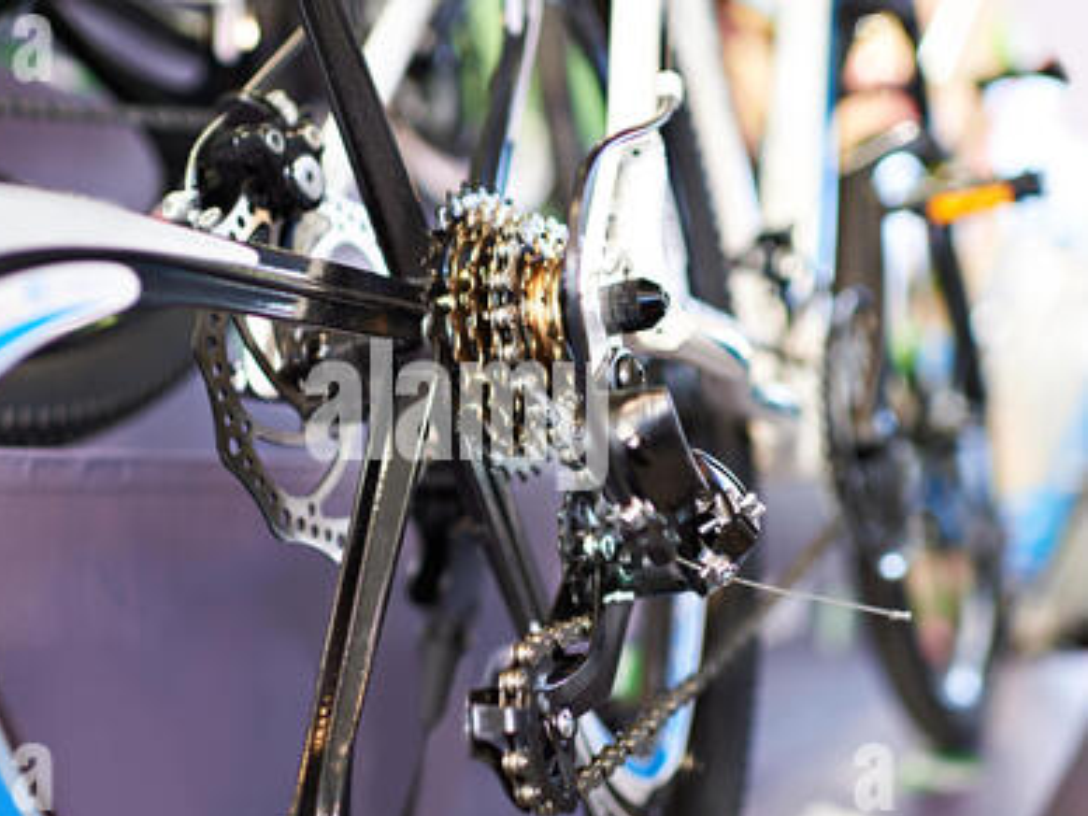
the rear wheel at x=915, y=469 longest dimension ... 60 centimeters.
